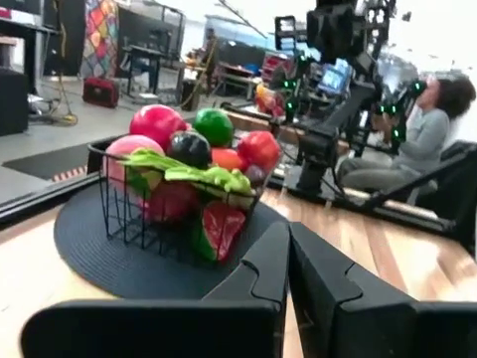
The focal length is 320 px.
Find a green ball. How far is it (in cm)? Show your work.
Pixel: (212, 124)
Opposite edges: (199, 111), (231, 141)
Apparent span = √((231 - 199)² + (141 - 111)²) = 44 px
Actual span ≈ 7.0 cm
Distance from the camera = focal length · actual span / apparent span = 320 · 7.0 / 44 = 50.9 cm
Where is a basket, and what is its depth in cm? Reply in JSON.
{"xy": [158, 217], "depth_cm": 44.6}
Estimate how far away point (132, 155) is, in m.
0.37
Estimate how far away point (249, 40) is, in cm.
532.7
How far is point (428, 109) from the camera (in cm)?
179.7
